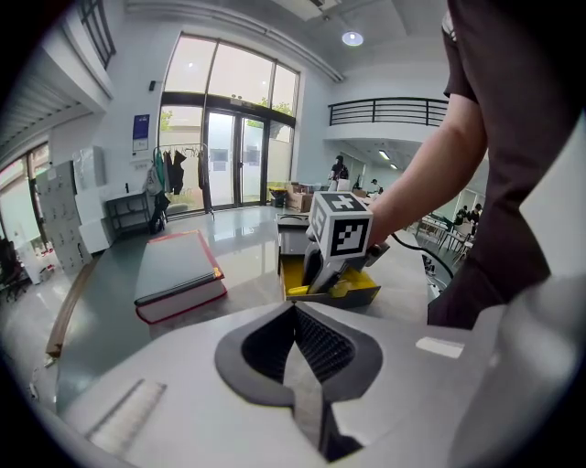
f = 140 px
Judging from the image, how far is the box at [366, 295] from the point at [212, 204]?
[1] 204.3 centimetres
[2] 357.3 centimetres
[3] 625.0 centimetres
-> 2
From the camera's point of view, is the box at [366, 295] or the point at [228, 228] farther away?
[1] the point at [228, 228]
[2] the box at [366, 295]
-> 1
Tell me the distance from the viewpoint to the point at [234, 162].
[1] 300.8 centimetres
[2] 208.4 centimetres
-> 1
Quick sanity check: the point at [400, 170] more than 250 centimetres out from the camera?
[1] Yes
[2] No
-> 1
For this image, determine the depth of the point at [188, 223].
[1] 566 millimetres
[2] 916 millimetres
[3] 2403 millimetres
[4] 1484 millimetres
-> 3
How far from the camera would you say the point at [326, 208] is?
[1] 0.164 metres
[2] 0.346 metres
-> 1
